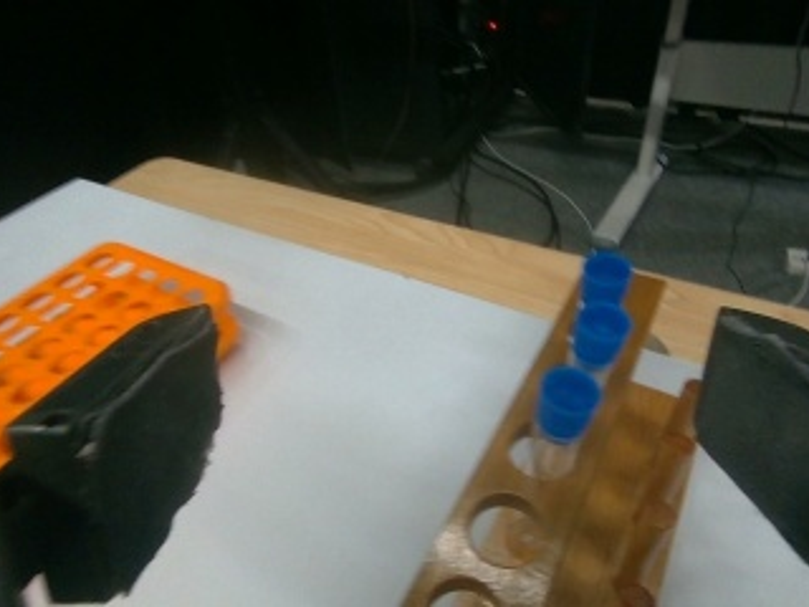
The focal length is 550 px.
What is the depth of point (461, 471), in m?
0.274
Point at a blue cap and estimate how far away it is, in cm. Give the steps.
Location: (570, 393)
Opposite edges: (548, 435), (581, 369)
Size in pixels = √((581 - 548)² + (435 - 369)²) = 74 px
Real size ≈ 2.0 cm
Depth = focal length × real size / size in pixels = 550 × 2.0 / 74 = 14.9 cm
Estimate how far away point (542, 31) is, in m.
1.711
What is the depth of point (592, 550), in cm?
22.5
